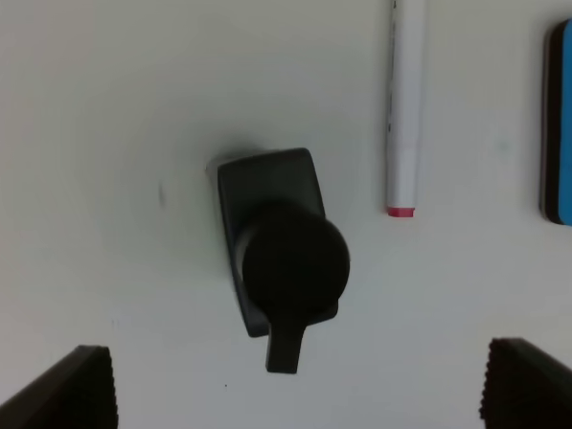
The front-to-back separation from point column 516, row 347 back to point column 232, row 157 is 21.4 cm.
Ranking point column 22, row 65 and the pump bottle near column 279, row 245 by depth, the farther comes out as point column 22, row 65.
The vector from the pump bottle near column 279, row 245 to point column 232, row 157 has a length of 14.3 cm.
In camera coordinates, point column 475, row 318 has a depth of 35.3 cm.
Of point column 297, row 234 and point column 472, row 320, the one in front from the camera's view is point column 297, row 234.
